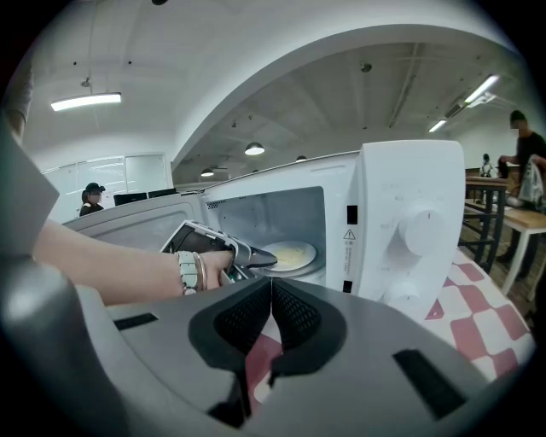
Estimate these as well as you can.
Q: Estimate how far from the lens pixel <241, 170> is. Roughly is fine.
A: 544 centimeters
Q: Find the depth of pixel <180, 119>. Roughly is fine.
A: 195 centimeters
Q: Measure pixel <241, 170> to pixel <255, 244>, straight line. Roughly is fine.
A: 564 centimeters
